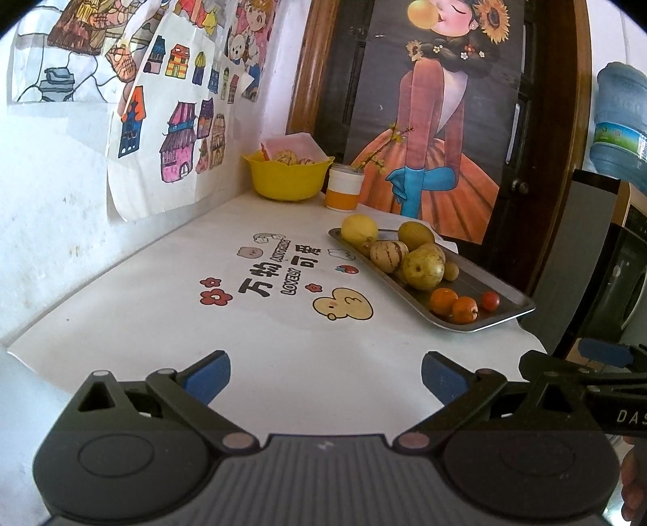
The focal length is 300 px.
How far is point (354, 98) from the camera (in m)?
0.867
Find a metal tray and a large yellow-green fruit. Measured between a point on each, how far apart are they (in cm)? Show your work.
Metal tray: pixel (472, 282), depth ≈ 41.1 cm
Large yellow-green fruit: pixel (358, 227), depth ≈ 43.5 cm
Difference in the image plane ≈ 19.0 cm
Depth difference = 43.5 − 41.1 = 2.4 cm
Total distance = √(difference in the image plane² + depth difference²) = √(19.0² + 2.4²) = 19.2 cm
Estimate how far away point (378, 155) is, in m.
0.948
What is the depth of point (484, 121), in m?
0.857
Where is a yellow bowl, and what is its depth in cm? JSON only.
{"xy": [277, 181], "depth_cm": 62.0}
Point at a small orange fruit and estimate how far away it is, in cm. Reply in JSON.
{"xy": [464, 309], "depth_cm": 28.3}
